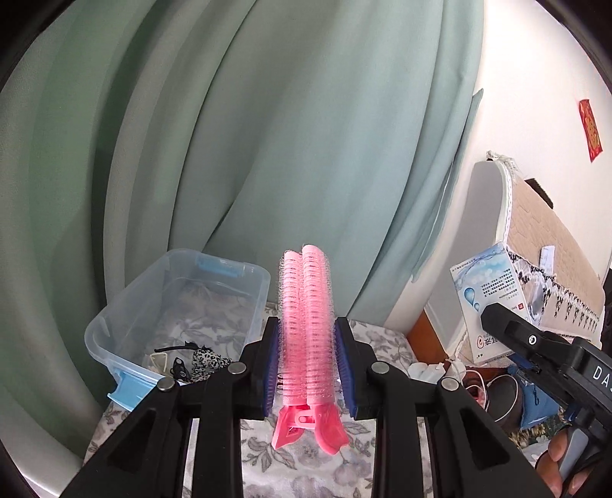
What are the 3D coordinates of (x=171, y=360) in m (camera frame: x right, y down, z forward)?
(-0.245, 0.179, 0.358)

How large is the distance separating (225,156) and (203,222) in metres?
0.149

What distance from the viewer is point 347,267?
54.8 cm

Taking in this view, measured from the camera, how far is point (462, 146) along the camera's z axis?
406mm

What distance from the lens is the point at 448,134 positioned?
1.283 ft

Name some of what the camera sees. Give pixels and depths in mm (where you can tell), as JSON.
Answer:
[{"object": "clear plastic bin", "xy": [179, 306]}, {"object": "floral cloth", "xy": [298, 471]}, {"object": "green curtain", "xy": [267, 134], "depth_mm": 399}, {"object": "black hair band", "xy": [186, 346]}, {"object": "pink roller clip", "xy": [308, 329], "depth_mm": 101}, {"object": "leopard-print hair tie", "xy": [208, 362]}]

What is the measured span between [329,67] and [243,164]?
0.268 metres

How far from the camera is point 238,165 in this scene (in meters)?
0.439

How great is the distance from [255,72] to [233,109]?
93mm

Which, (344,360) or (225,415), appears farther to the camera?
(344,360)

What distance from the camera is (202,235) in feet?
1.593

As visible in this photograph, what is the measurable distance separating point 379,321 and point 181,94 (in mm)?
735

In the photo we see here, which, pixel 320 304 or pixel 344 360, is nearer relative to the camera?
pixel 344 360

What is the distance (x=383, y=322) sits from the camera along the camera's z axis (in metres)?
0.669

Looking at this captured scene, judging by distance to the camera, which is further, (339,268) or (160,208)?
(339,268)

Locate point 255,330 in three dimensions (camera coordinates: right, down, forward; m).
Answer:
(-0.062, 0.086, 0.289)

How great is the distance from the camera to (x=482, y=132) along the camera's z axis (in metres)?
0.433

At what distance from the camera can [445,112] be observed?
0.388 meters
